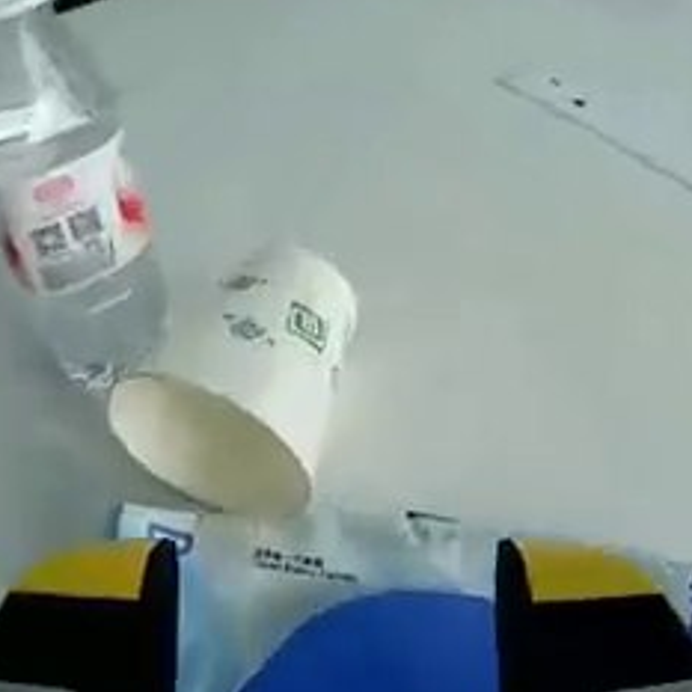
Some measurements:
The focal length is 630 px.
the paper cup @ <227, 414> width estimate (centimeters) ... 6.4
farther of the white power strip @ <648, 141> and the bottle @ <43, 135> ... white power strip
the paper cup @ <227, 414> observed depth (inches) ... 7.9
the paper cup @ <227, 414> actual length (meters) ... 0.100
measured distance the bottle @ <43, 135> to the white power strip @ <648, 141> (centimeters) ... 42.2
